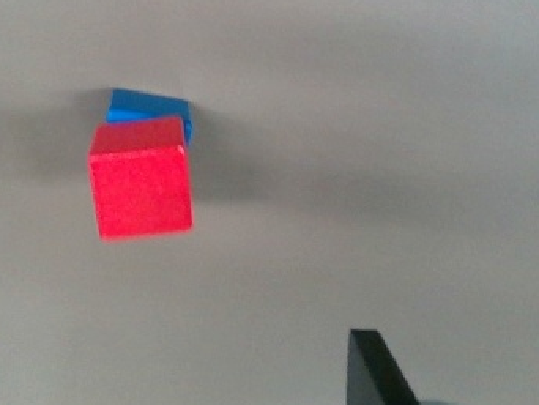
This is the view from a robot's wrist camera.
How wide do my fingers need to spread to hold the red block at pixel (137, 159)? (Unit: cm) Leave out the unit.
5.0

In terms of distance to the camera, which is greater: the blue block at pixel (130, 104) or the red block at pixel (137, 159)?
blue block

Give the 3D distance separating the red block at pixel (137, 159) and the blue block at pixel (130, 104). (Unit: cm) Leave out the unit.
6.8

